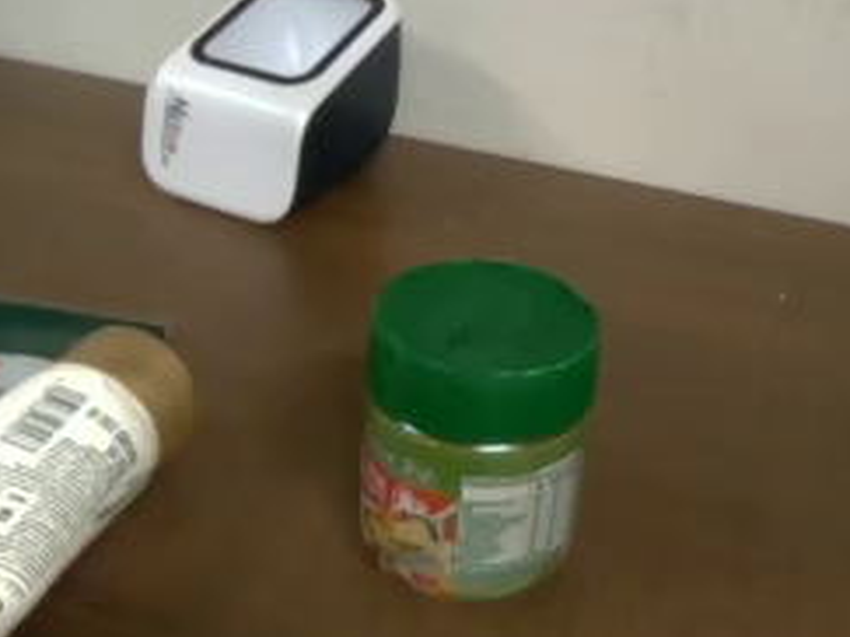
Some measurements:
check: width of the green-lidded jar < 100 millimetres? yes
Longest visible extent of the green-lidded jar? 99 millimetres
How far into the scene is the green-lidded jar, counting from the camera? 317 millimetres
